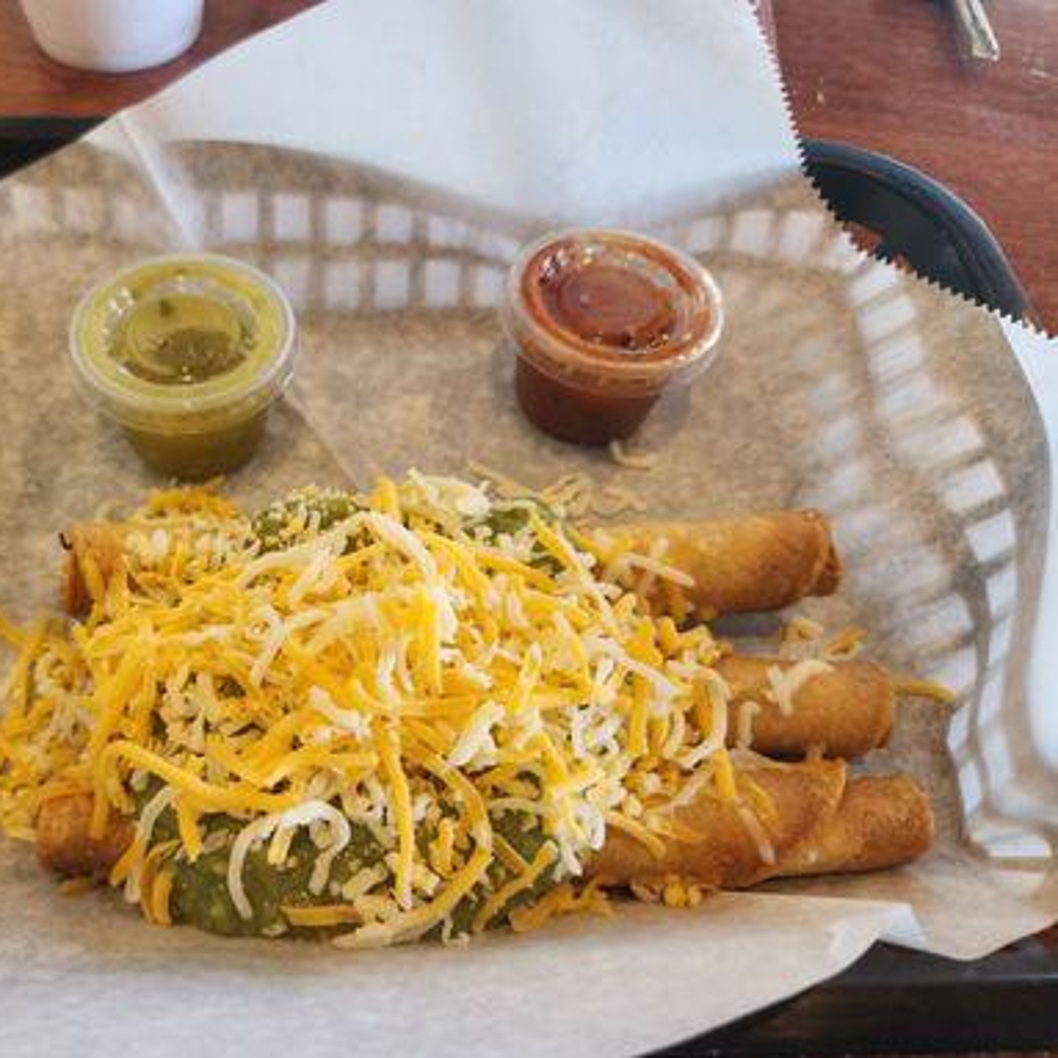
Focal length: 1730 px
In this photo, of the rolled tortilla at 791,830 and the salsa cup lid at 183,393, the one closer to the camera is the rolled tortilla.
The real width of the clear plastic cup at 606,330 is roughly 5.8 centimeters.
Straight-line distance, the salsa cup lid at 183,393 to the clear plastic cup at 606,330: 10.9 centimeters.
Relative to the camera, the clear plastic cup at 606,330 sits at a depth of 44.2 centimeters.
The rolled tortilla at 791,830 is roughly 2.3 centimeters across.
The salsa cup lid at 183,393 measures 5.7 centimeters across.
